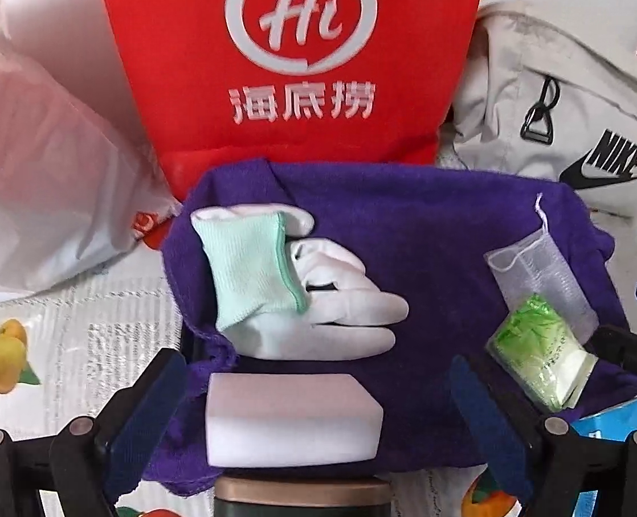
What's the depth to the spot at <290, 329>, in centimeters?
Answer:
I'd estimate 20.8 cm.
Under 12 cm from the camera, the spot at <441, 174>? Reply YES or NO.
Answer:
NO
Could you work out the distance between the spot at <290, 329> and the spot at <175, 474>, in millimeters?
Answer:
roughly 108 mm
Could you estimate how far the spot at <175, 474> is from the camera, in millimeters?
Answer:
It's about 137 mm away.
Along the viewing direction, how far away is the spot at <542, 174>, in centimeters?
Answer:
Roughly 27.6 cm.
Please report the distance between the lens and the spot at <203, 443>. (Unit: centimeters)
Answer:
It's roughly 14.9 cm from the lens.
